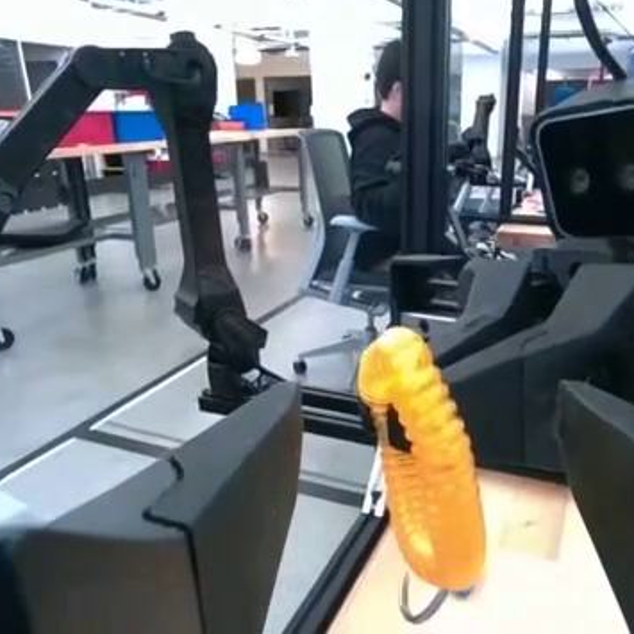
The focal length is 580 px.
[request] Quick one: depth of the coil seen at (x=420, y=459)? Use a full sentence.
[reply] From the lens, the coil seen at (x=420, y=459) is about 4.9 inches away.
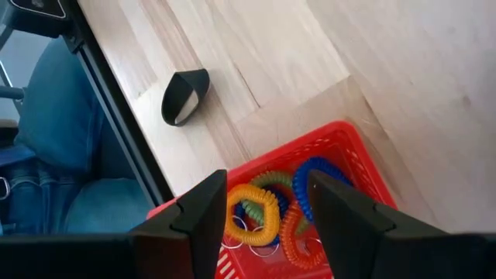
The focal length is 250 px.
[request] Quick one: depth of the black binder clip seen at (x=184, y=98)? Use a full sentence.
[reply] From the lens, the black binder clip seen at (x=184, y=98) is about 8.7 inches away.
